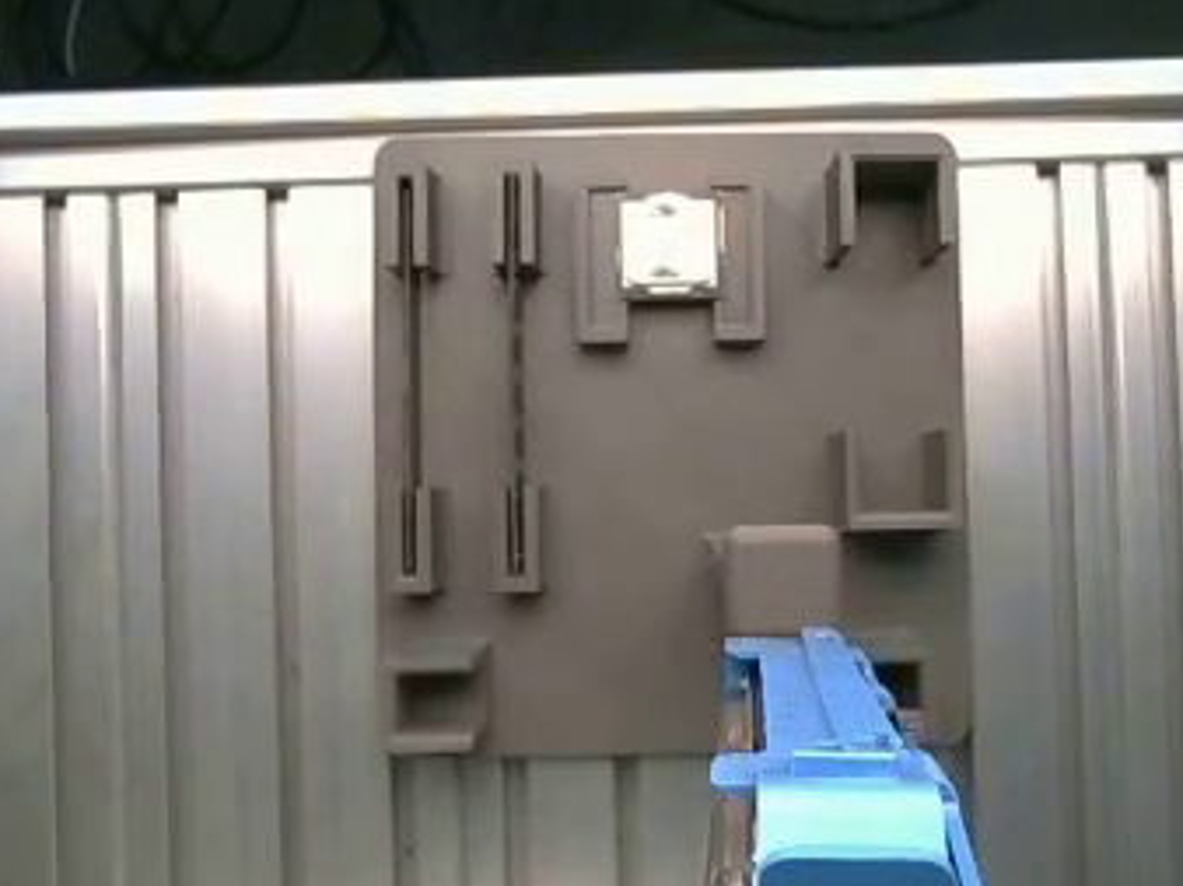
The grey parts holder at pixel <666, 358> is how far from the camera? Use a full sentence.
Seen from the camera, the grey parts holder at pixel <666, 358> lies at a depth of 48.2 cm.
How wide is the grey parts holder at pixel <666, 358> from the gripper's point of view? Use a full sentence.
The grey parts holder at pixel <666, 358> is roughly 19.8 cm across.
